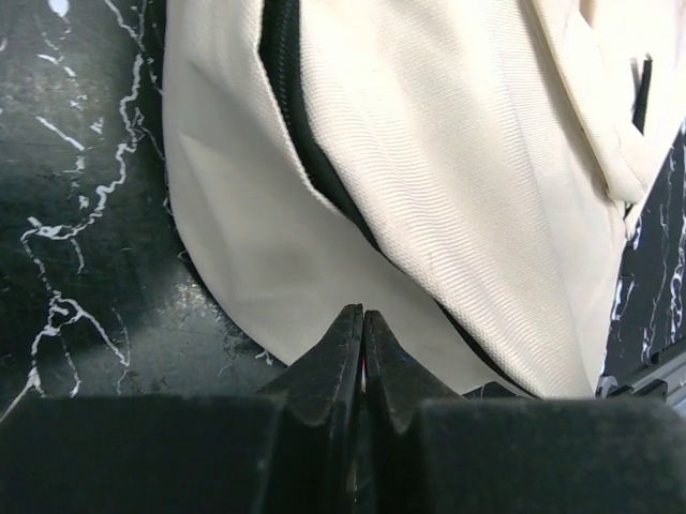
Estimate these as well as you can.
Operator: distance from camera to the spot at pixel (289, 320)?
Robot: 19.6 cm.
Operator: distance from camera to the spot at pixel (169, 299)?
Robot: 20.6 cm.
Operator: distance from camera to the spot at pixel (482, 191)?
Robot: 14.1 cm.
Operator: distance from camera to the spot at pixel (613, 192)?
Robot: 27.2 cm.
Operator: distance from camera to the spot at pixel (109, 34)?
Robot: 17.9 cm.
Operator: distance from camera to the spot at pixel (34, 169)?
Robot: 17.3 cm.
